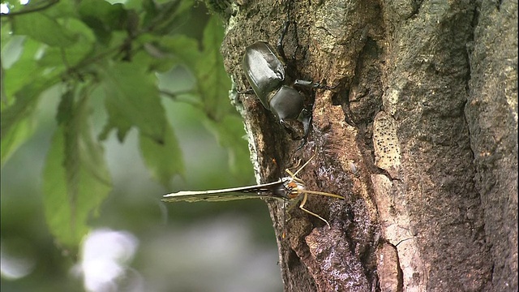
> How far back from the lens is the black beetle at <277, 84>?
15.1 inches
> How far back from the lens is the butterfly?
13.7 inches
> How far back from the lens is the green leaf at <74, 173>?
20.3 inches
> How far back from the lens is pixel <423, 125>?
12.5 inches
